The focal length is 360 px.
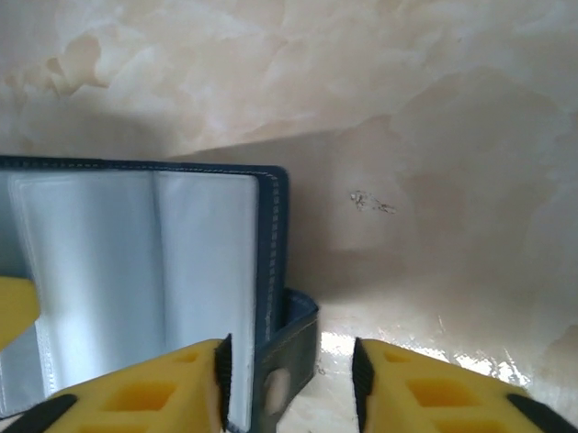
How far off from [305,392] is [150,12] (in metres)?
0.177

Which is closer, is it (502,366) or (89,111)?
(502,366)

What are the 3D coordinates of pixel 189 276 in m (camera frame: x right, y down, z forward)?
(-0.037, 0.023, 0.135)

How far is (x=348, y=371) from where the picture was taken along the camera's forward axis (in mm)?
139

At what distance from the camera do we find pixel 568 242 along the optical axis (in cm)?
10.8

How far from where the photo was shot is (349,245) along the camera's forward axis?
0.441ft

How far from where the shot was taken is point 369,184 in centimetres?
12.9

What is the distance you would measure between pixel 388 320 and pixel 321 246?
0.120 ft

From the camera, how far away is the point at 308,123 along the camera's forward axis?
0.136m

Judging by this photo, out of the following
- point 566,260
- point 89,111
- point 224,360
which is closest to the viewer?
point 224,360

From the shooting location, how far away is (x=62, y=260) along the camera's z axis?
12.9 cm

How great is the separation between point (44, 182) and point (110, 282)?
0.043 metres

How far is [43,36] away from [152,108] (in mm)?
83

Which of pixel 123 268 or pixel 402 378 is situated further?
pixel 123 268

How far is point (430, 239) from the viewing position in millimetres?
123

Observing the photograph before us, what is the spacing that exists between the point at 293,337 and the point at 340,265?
0.033 m

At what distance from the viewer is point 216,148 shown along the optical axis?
0.153 metres

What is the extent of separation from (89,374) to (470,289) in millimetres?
145

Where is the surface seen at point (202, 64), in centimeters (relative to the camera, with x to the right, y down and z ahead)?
(-3.6, -6.4, 15.2)

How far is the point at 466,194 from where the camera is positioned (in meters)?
0.117

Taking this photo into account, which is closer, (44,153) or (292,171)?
(292,171)

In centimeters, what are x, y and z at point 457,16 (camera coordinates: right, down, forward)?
(5.3, -6.3, 11.4)

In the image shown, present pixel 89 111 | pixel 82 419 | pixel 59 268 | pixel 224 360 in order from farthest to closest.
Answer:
pixel 89 111 > pixel 59 268 > pixel 224 360 > pixel 82 419
